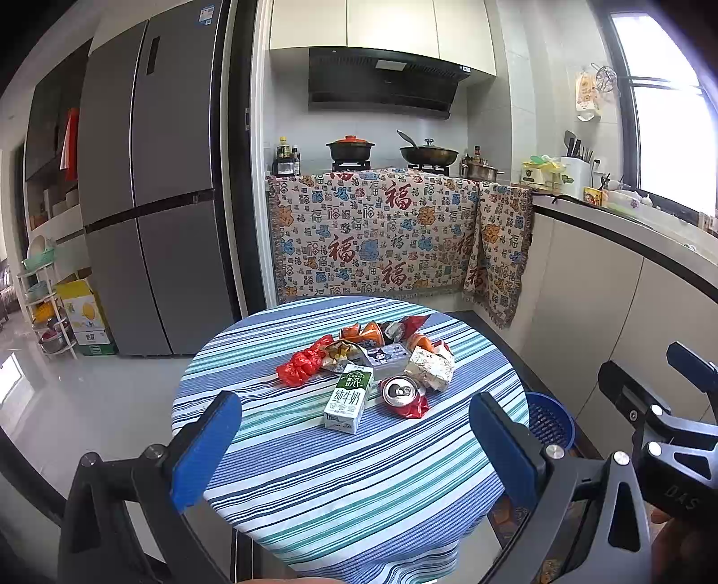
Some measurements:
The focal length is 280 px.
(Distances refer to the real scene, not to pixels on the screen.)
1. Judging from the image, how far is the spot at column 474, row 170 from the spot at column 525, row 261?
55.1 centimeters.
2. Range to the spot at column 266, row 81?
89.6 centimeters.
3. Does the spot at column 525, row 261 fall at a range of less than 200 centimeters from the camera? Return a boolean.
True
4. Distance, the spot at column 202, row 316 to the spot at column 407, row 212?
108.1 centimeters.
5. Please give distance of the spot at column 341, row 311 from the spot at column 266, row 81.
113.6 centimeters.
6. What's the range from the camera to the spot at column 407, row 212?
115.3 centimeters.
